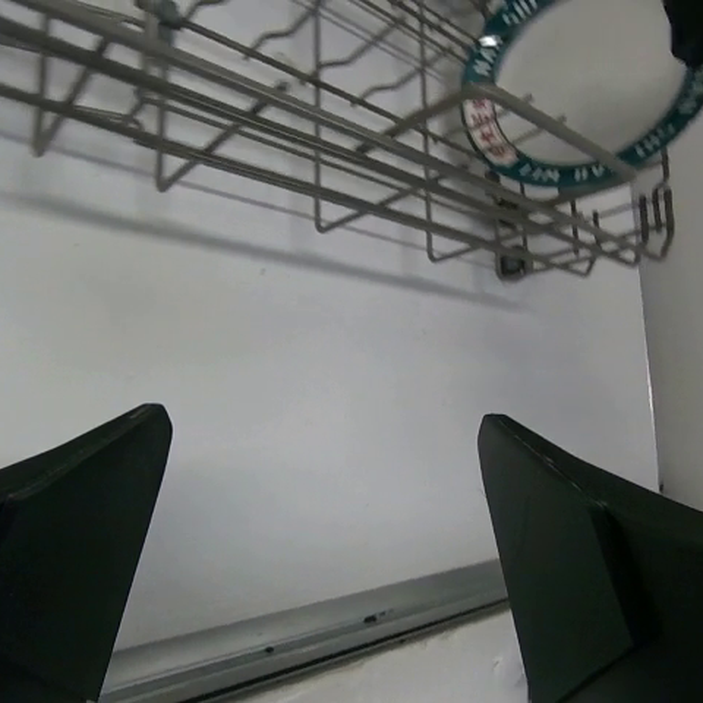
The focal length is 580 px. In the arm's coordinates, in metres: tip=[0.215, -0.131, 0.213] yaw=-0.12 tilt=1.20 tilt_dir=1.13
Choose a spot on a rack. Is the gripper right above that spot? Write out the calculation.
Rack: pixel (381, 138)
Going straight down, the gripper lands at: (88, 445)
Offset right in the picture ≈ 0.065 m
Offset up in the picture ≈ 0.132 m
Picture right, in the arm's axes = (cos(yaw), sin(yaw)) = (cos(-0.12), sin(-0.12)) = (0.993, -0.120)
Picture up, in the arm's axes = (-sin(yaw), cos(yaw)) = (0.120, 0.993)
Move = offset right × picture right + offset up × picture up = 0.065 × (0.993, -0.120) + 0.132 × (0.120, 0.993) = (0.080, 0.123) m
Target = tip + move = (0.215, -0.131) + (0.080, 0.123) = (0.295, -0.008) m
Distance to move = √(0.080² + 0.123²) = 0.147 m
Lined up (within 0.02 m)? 0.147 ≥ 0.02, so no
